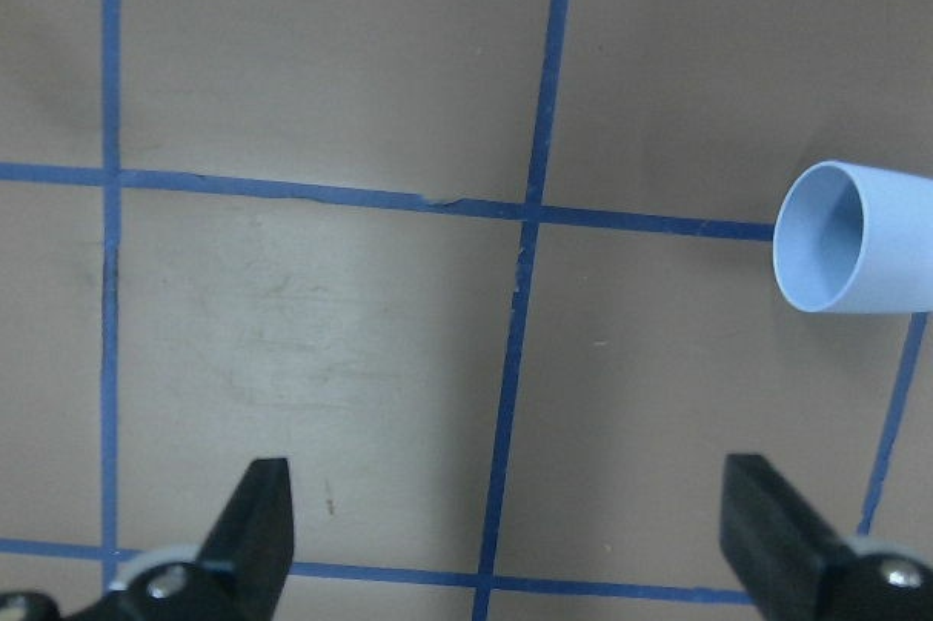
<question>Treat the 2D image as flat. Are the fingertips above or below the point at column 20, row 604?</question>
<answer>above</answer>
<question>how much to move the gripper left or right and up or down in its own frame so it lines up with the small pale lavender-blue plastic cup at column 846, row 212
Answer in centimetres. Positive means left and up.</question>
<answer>-19.9, 3.6</answer>
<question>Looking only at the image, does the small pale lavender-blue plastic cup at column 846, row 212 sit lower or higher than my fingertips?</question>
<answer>higher</answer>
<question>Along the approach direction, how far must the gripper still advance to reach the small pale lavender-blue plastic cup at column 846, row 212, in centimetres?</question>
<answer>25.3</answer>
